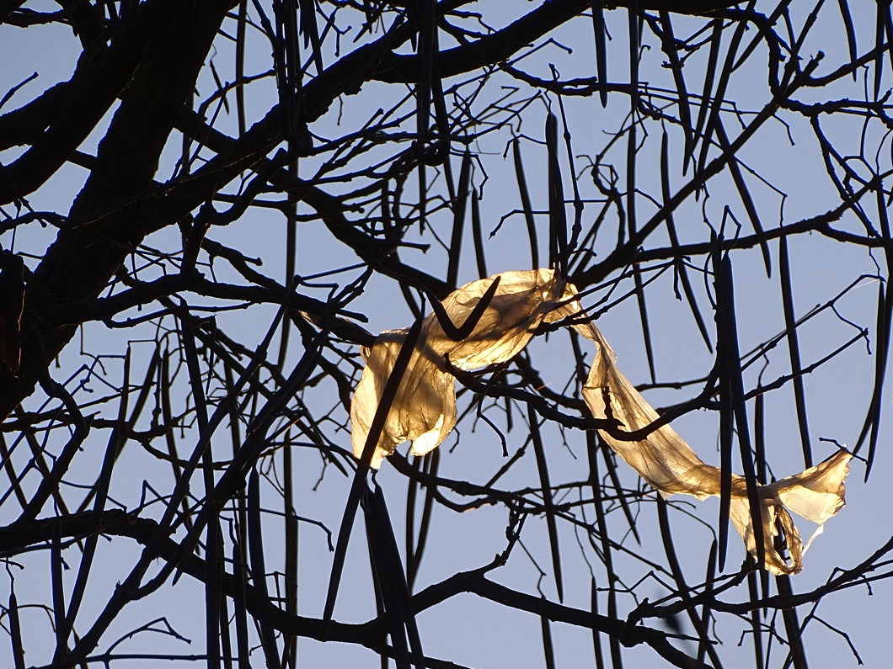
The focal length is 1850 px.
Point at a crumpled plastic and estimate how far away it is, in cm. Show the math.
Location: (601, 399)
Opposite edges: (382, 334), (835, 511)
Size in the image = sqrt((835 - 382)^2 + (511 - 334)^2) = 486 px
True size ≈ 54.0 cm
Distance from the camera = focal length * true size / size in the image = 1850 * 54.0 / 486 = 205.6 cm
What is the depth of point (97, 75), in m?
2.107
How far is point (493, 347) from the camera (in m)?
2.037
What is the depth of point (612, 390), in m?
2.171
